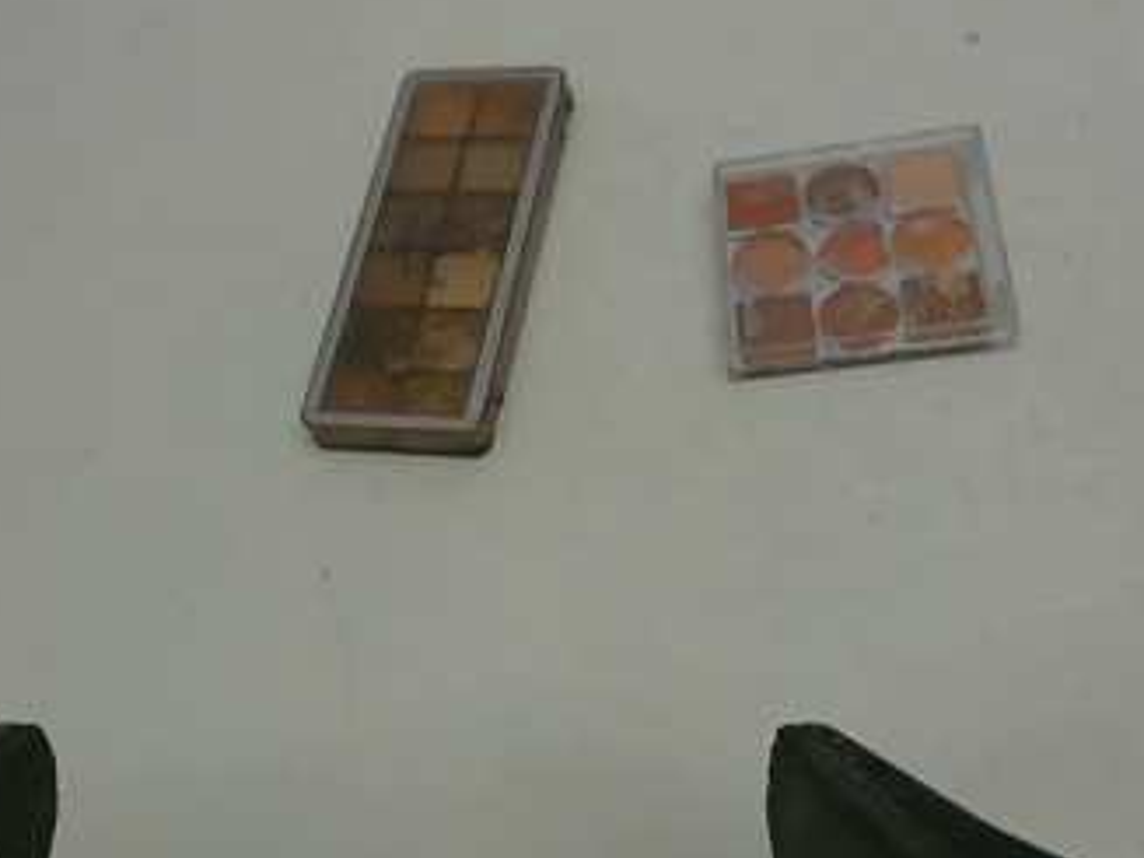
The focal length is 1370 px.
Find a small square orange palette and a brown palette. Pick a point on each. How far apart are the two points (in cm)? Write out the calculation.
Small square orange palette: pixel (862, 253), depth ≈ 35.0 cm
Brown palette: pixel (421, 341), depth ≈ 36.8 cm
Gap in the image plane ≈ 11.5 cm
Depth gap = 36.8 - 35.0 = 1.8 cm
Distance = √(gap in the image plane² + depth gap²) = √(11.5² + 1.8²) = 11.6 cm
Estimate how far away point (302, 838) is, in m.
0.321
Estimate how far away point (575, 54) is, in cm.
41.4
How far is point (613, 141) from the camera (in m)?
0.395
